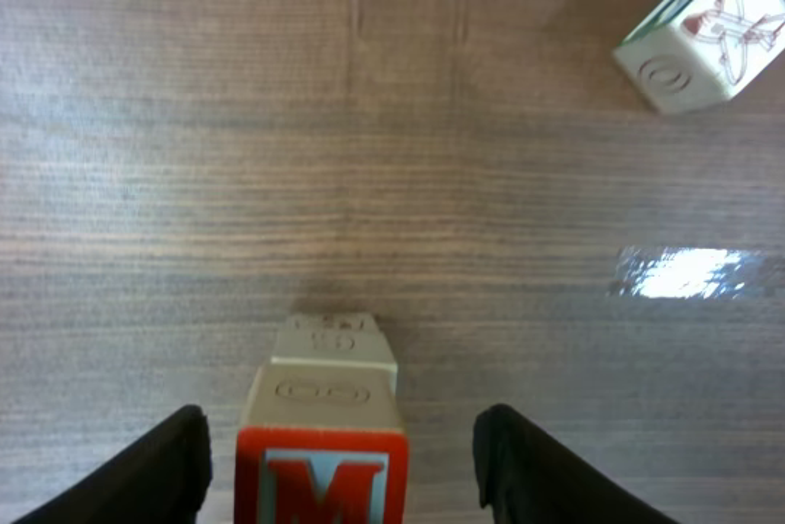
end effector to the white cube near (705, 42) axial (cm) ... 7.8
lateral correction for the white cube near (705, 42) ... right
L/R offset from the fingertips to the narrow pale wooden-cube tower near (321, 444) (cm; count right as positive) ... -0.4
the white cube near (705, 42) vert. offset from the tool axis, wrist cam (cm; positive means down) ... -7.0
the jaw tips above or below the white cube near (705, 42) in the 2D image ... below
